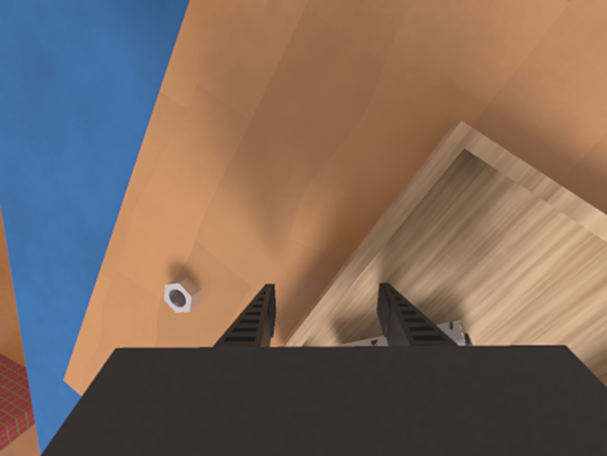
How much space is there between your fingertips and the tray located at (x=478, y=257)? [centimetres] Answer in a sentence.
It's 7.0 cm.
left or right of the jaws: the nut
Tell me briefly.
From what I can see, left.
Horizontal alignment with point (x=9, y=149) requires moving which way, left or right? Tell me briefly.
Should be left.
Q: lateral offset of point (x=158, y=247) from the end effector's fingertips. [centimetres] Tell me briefly.
10.2 cm left.
Which way and how far, horizontally and vertically, to line the fingers up with point (x=32, y=371)? [centimetres] Answer in a sentence.
Adjust 26.8 cm left and 15.6 cm down.
